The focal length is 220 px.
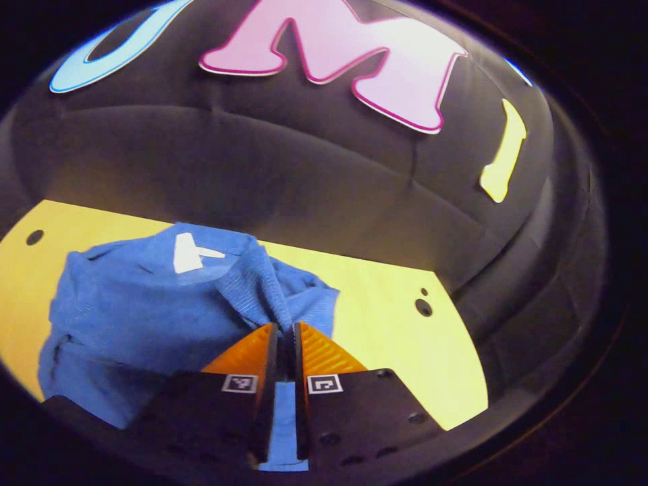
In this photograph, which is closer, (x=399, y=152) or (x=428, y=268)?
(x=399, y=152)

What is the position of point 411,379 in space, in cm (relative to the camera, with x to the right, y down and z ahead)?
(15.0, 23.5, 25.4)

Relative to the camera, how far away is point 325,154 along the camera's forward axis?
276 millimetres

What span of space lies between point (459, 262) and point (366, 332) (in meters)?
0.447

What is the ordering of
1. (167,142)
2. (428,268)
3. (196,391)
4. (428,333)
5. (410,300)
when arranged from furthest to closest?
(428,268) > (410,300) > (428,333) > (167,142) > (196,391)

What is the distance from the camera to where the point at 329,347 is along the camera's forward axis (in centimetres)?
10.3

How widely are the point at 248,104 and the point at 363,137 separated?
16.0cm

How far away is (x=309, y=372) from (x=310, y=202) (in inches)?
11.22

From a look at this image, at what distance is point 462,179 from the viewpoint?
0.343 m

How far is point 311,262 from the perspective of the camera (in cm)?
38.8

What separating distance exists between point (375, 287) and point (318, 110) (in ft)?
1.178

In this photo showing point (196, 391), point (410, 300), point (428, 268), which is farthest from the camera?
point (428, 268)

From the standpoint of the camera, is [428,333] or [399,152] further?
[428,333]

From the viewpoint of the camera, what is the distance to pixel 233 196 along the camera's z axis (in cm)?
29.9

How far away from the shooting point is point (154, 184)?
0.243 m

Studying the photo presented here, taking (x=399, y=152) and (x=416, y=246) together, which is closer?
(x=399, y=152)

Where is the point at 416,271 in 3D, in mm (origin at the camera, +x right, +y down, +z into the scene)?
(244, 82, 525)

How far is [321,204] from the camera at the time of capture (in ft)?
1.097

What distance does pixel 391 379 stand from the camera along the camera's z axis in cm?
6.7

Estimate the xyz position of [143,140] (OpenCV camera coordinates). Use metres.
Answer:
(-0.240, -0.170, 0.188)

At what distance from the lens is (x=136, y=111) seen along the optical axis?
0.151 meters

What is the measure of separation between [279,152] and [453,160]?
303 millimetres

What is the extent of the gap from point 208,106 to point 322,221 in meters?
0.267
